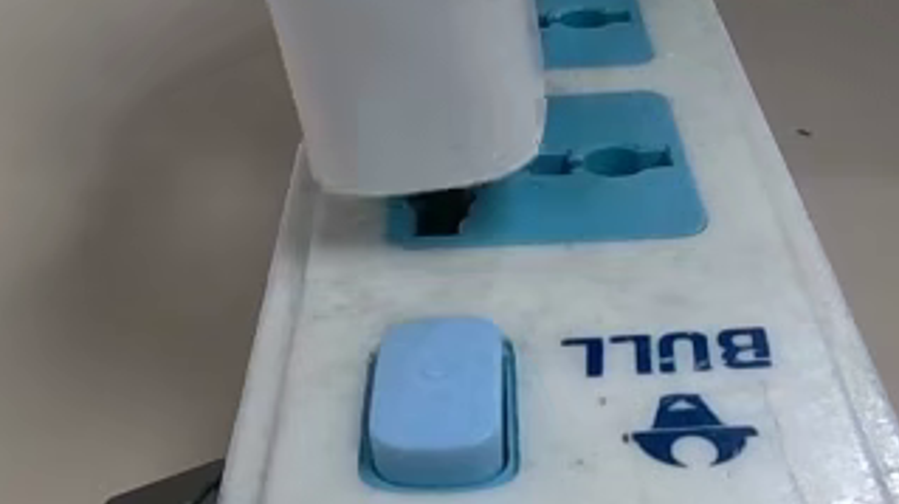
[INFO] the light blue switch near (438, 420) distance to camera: 8.9 cm
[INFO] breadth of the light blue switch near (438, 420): 1.1 cm
